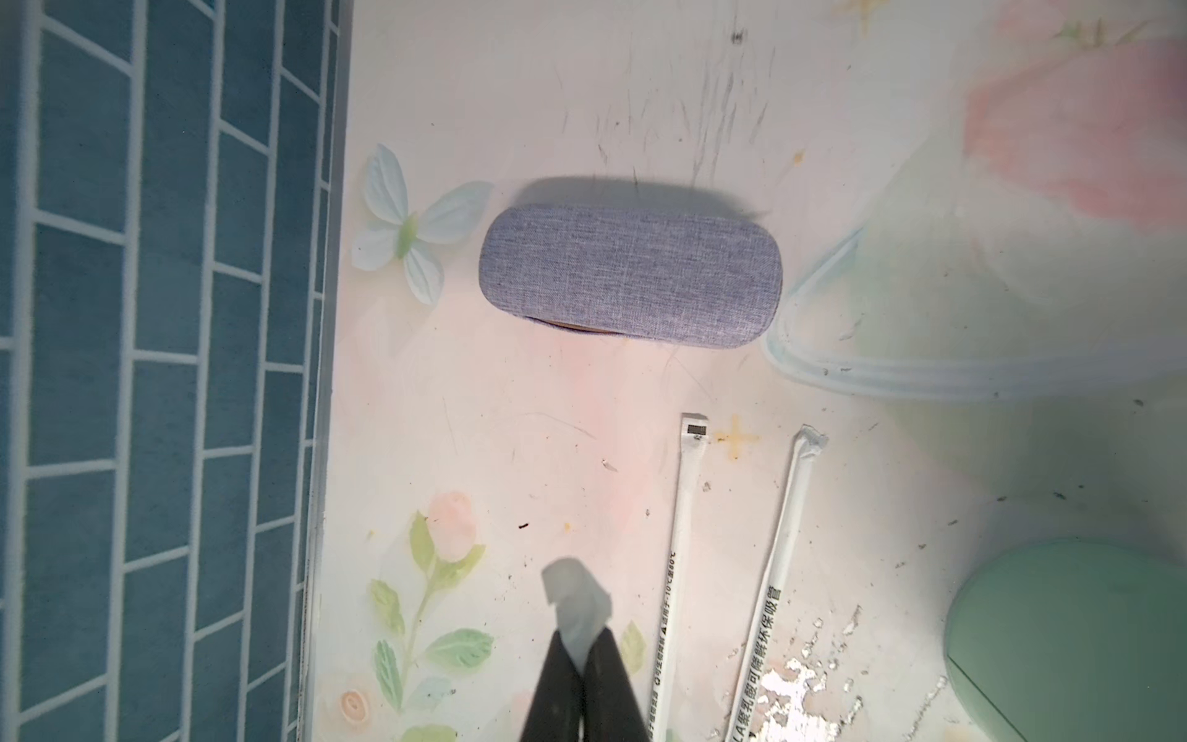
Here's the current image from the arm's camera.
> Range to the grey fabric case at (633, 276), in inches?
8.3 in
